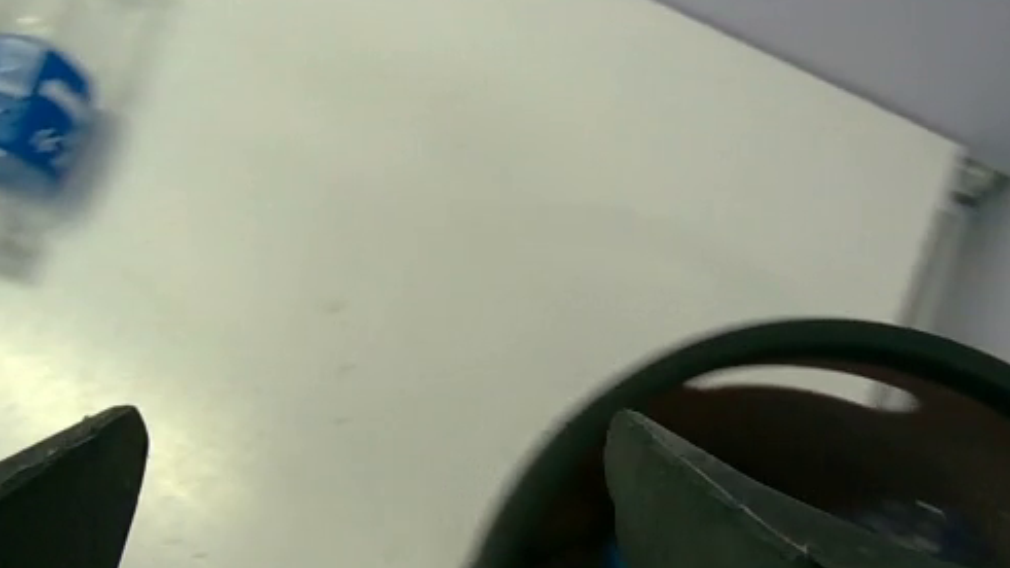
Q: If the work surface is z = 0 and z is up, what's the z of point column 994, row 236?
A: Its height is 0.0 centimetres.
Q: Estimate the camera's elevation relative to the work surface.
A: The camera is at 42.9 centimetres.
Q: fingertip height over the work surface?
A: I'd estimate 28.2 centimetres.
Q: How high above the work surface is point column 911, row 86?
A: It's 2.5 centimetres up.
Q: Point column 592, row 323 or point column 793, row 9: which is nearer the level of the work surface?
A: It's point column 592, row 323.
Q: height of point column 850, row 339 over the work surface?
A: It's 24.8 centimetres up.
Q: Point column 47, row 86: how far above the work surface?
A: Its height is 5.2 centimetres.
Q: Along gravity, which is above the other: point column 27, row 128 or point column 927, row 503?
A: It's point column 927, row 503.
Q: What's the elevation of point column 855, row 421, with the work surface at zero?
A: Its height is 20.5 centimetres.
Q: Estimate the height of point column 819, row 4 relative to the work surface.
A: Its height is 5.1 centimetres.
